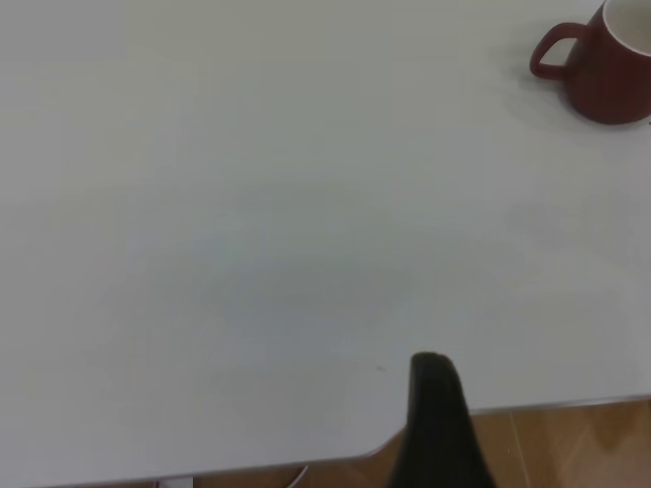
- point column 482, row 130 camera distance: 58cm
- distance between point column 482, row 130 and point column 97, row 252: 35cm
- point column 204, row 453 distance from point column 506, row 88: 41cm
